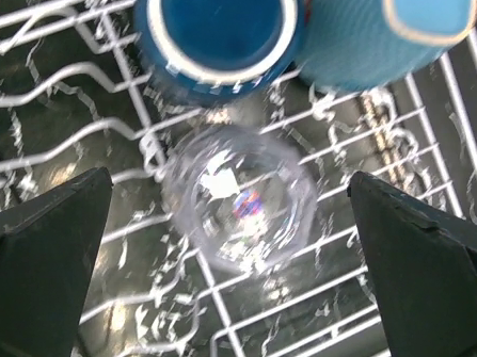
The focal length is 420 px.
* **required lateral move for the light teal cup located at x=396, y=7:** Right.
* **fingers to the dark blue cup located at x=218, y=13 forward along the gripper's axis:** 9.1 centimetres.
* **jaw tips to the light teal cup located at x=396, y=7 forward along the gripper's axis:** 8.5 centimetres.
